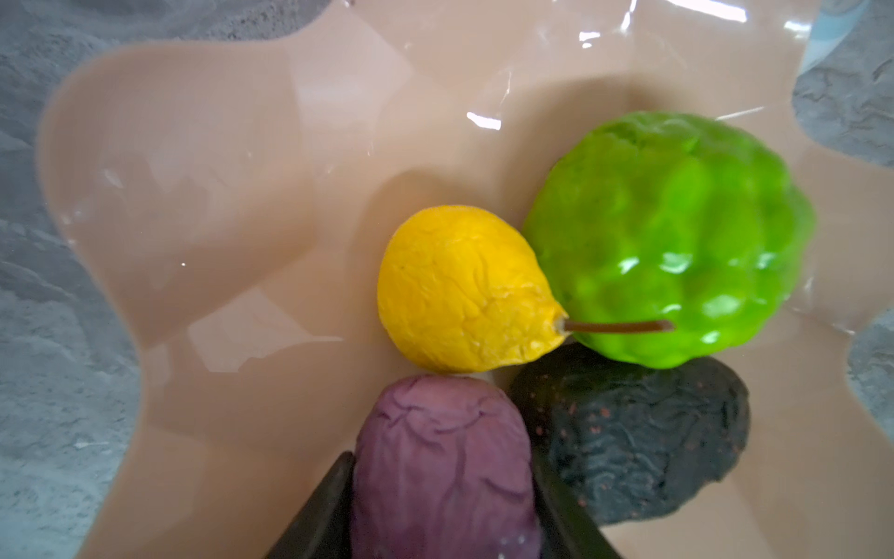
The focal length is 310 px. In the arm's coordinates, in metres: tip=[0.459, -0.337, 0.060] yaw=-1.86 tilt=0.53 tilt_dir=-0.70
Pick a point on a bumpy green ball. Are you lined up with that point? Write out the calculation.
Bumpy green ball: at (668, 226)
Spot straight below the gripper: (435, 469)
Offset right in the picture ≈ 0.047 m
Offset up in the picture ≈ 0.063 m
Picture right, in the arm's axes = (cos(yaw), sin(yaw)) = (cos(-1.86), sin(-1.86)) = (-0.285, -0.958)
Picture up, in the arm's axes = (-sin(yaw), cos(yaw)) = (0.958, -0.285)
Move = offset right · picture right + offset up · picture up = 0.047 · (-0.285, -0.958) + 0.063 · (0.958, -0.285) = (0.047, -0.063) m
Goal = tip + move = (0.459, -0.337) + (0.047, -0.063) = (0.506, -0.400) m
Length of the move = √(0.047² + (-0.063)²) = 0.079 m
Lined up (within 0.02 m)? 0.079 ≥ 0.02, so no
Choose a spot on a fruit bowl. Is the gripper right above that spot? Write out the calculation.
Fruit bowl: at (237, 166)
Spot straight below the gripper: (435, 469)
Offset right in the picture ≈ -0.049 m
Offset up in the picture ≈ 0.077 m
Picture right, in the arm's axes = (cos(yaw), sin(yaw)) = (cos(-1.86), sin(-1.86)) = (-0.285, -0.958)
Picture up, in the arm's axes = (-sin(yaw), cos(yaw)) = (0.958, -0.285)
Move = offset right · picture right + offset up · picture up = -0.049 · (-0.285, -0.958) + 0.077 · (0.958, -0.285) = (0.088, 0.025) m
Goal = tip + move = (0.459, -0.337) + (0.088, 0.025) = (0.547, -0.312) m
Length of the move = √(0.088² + 0.025²) = 0.091 m
Lined up (within 0.02 m)? 0.091 ≥ 0.02, so no
